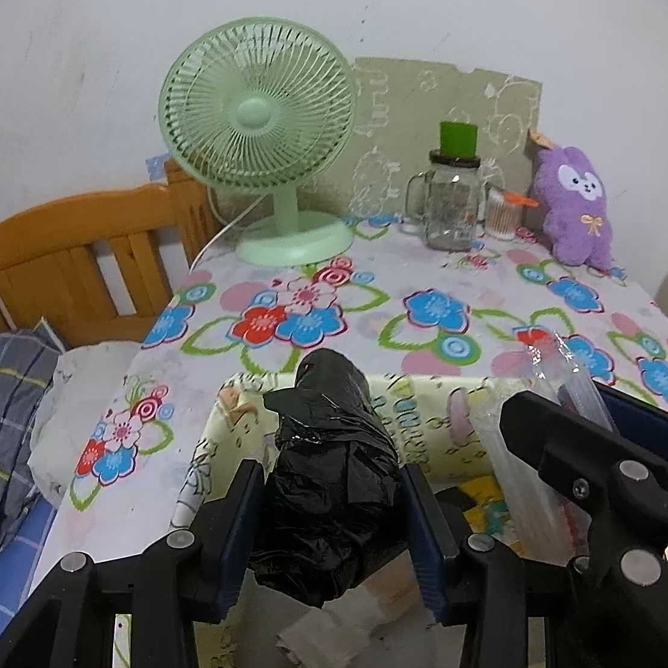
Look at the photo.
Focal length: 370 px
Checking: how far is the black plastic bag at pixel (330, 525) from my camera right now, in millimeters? 98 mm.
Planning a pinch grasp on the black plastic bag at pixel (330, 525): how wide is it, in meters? I'd say 0.040 m.
